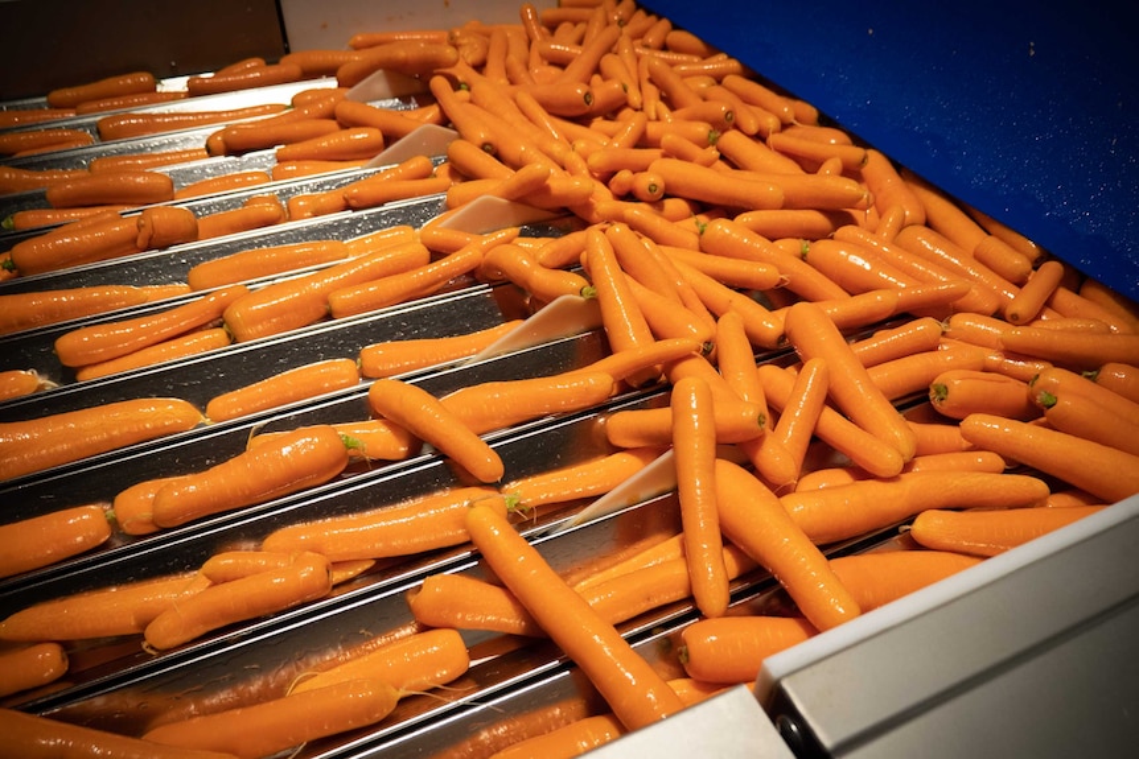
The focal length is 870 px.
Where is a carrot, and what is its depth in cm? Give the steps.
Pixel: (904, 500)
Endpoints: (790, 514), (1044, 482)
Apparent size = √((1044 - 790)² + (514 - 482)²) = 256 px
Actual size ≈ 15.5 cm
Distance = focal length × actual size / apparent size = 870 × 15.5 / 256 = 52.7 cm
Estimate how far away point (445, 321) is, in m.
0.684
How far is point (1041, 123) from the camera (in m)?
0.707
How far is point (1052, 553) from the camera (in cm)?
36.4
